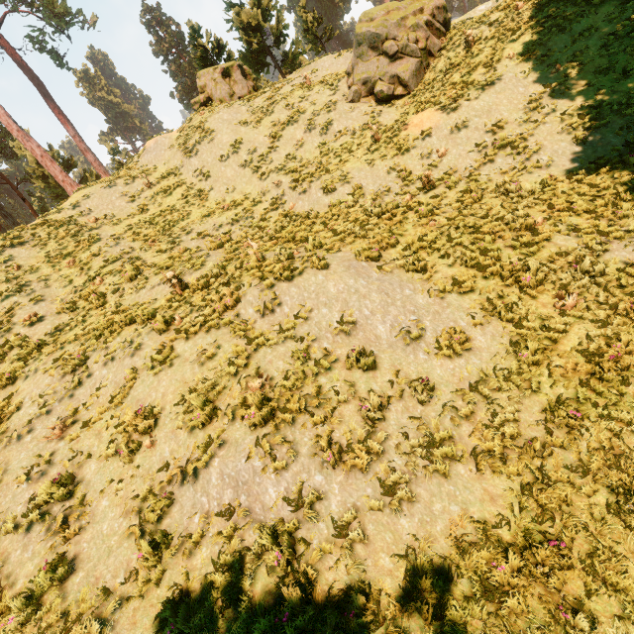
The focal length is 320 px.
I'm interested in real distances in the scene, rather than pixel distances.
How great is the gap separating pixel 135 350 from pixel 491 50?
18.3 metres

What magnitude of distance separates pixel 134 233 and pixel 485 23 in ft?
62.7

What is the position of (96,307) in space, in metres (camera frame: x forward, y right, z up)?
(11.26, -7.83, 0.33)

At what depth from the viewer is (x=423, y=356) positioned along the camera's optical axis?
6.90 metres

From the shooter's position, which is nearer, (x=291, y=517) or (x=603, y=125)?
(x=291, y=517)

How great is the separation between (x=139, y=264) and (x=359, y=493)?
38.7 feet

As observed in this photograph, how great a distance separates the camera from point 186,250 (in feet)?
43.0

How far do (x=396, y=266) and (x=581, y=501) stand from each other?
612 cm

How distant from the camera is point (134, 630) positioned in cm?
437

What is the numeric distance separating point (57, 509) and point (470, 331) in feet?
29.4

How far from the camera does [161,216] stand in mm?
15539

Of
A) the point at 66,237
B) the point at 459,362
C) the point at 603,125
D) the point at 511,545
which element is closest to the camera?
the point at 511,545

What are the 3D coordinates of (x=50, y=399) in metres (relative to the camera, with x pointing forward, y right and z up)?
(8.13, -6.85, -2.12)

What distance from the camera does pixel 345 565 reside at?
4.59 m

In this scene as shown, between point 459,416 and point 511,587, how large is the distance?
8.05 feet

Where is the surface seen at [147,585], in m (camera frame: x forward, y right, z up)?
(4.75, -2.55, -4.03)

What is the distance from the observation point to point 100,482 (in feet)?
20.3

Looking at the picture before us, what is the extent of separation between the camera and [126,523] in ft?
18.1

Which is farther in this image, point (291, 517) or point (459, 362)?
point (459, 362)

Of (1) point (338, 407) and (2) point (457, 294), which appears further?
(2) point (457, 294)

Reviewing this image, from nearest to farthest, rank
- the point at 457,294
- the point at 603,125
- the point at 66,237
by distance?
1. the point at 457,294
2. the point at 603,125
3. the point at 66,237

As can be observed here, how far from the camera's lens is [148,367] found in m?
7.81

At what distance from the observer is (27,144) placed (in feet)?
68.2
